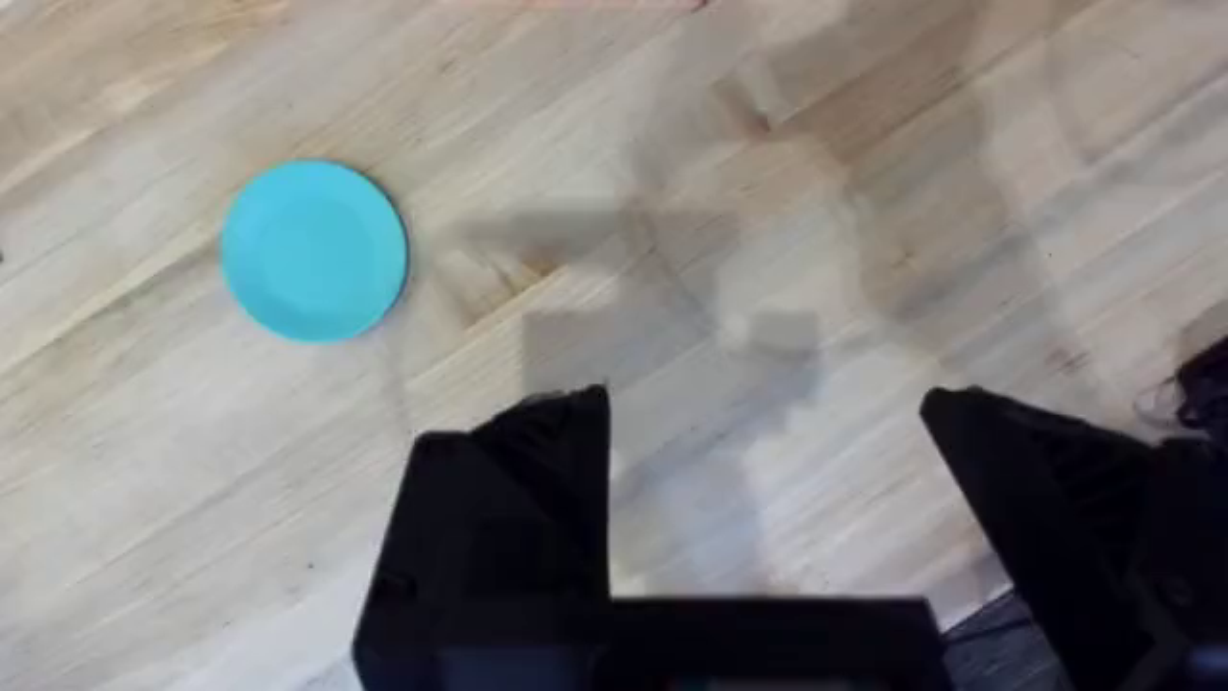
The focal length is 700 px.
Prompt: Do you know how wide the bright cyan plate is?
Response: ~0.120 metres.

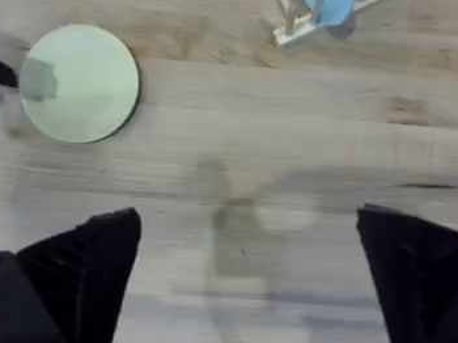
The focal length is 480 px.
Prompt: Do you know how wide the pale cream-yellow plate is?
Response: ~0.116 metres.

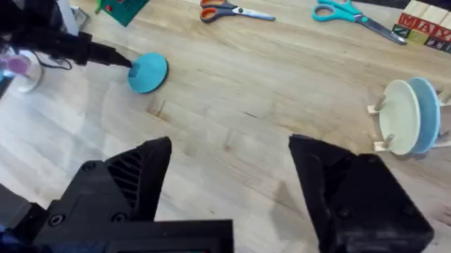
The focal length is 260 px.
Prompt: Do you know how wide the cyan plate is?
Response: ~0.117 metres.

